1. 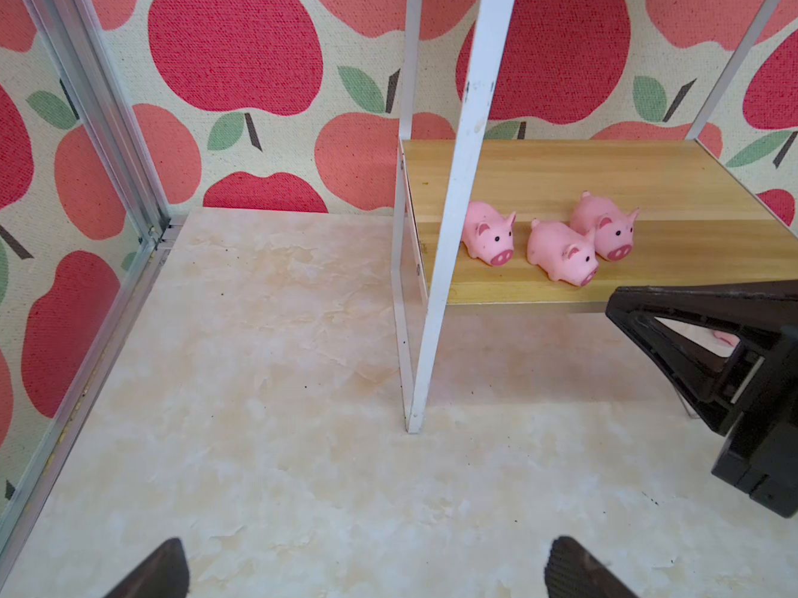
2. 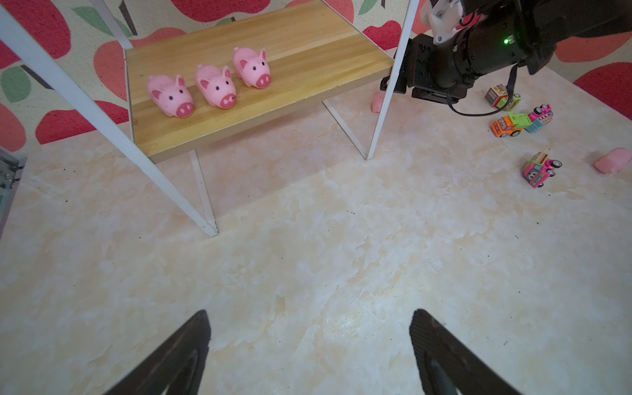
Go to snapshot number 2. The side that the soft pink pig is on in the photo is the left.
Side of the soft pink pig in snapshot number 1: right.
